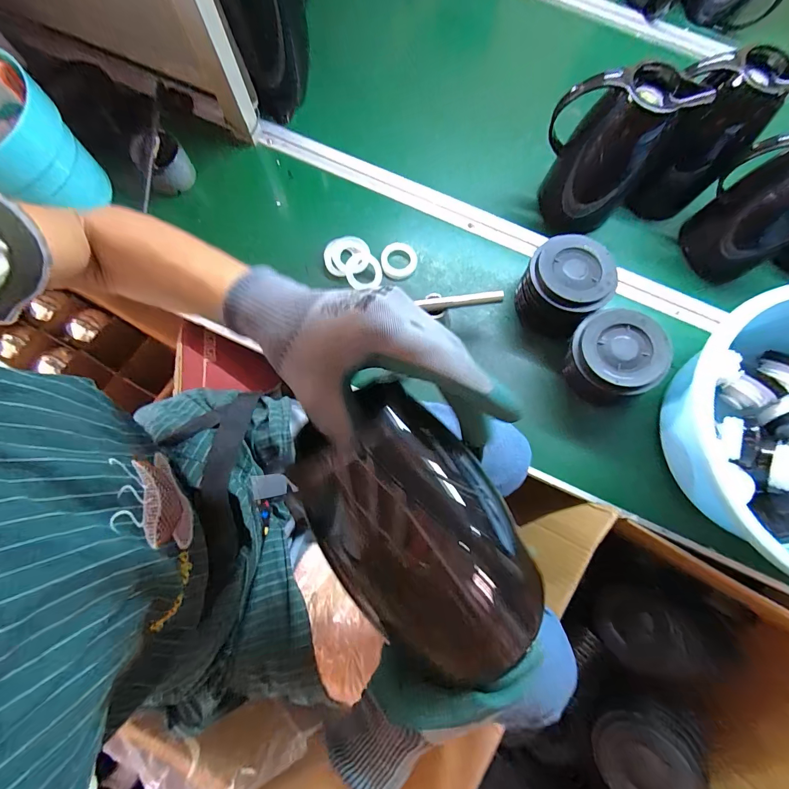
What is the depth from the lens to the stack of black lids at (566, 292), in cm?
53.9
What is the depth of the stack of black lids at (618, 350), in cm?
52.5
